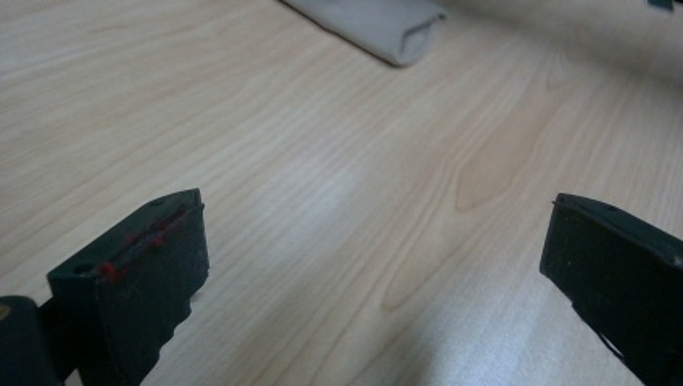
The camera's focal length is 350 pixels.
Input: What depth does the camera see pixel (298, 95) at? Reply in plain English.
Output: Looking through the camera, pixel (298, 95) is about 19.2 cm away.
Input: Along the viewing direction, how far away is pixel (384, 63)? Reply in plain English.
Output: Seen from the camera, pixel (384, 63) lies at a depth of 22.0 cm.
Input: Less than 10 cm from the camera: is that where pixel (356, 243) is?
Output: no
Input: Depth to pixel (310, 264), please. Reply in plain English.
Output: From where the picture was taken, pixel (310, 264) is about 13.5 cm away.
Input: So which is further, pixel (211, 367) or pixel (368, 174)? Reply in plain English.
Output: Between pixel (368, 174) and pixel (211, 367), the one that lies farther from the camera is pixel (368, 174).
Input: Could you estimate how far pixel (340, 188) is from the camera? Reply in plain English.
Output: The z-distance from the camera to pixel (340, 188) is 15.8 cm.
